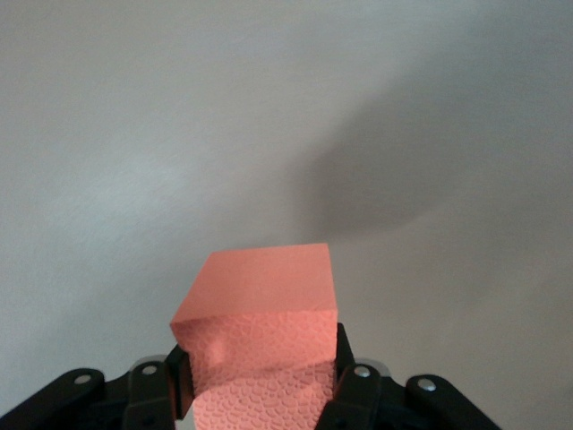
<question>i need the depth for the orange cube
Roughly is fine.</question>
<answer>About 12cm.</answer>
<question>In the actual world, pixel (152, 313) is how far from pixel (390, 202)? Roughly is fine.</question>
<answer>About 22cm.</answer>
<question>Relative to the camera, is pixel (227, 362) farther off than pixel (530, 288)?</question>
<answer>No.</answer>
